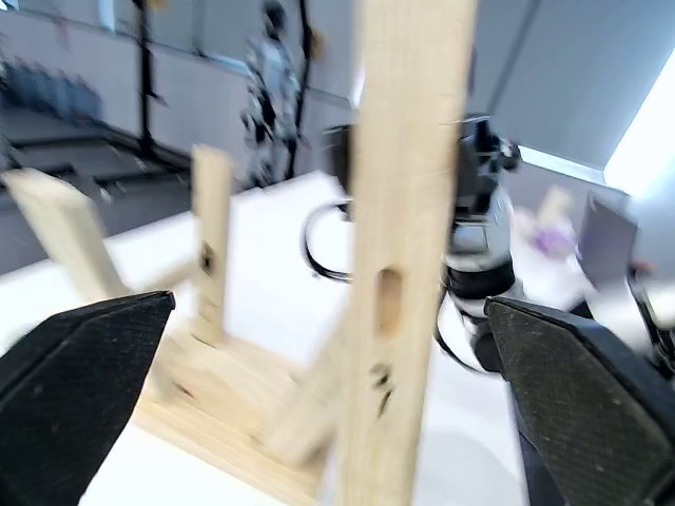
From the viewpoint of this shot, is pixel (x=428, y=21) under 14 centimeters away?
yes
